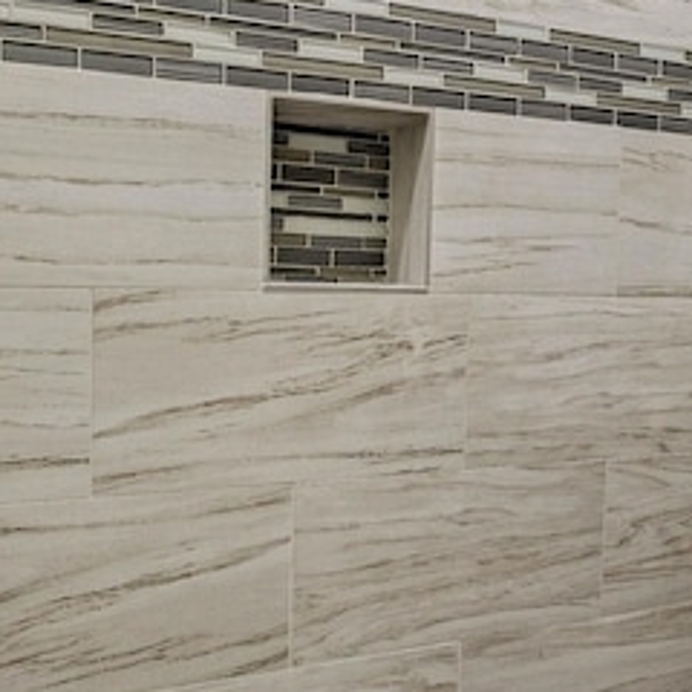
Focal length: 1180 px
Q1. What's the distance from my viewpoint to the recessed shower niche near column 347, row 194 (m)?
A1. 1.87

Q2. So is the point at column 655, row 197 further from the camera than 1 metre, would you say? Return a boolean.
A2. true

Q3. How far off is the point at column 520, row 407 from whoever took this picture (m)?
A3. 1.93

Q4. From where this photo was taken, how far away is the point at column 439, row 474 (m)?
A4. 1.88

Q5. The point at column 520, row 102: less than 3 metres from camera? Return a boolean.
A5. true

